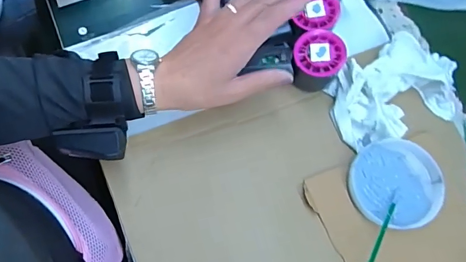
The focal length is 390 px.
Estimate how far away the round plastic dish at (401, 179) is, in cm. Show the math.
Endpoints: (347, 184), (444, 184)
Actual size: about 11.0 cm
Size in the image = 444 - 347 = 97 px
Distance from the camera = focal length * actual size / size in the image = 390 * 11.0 / 97 = 44.2 cm
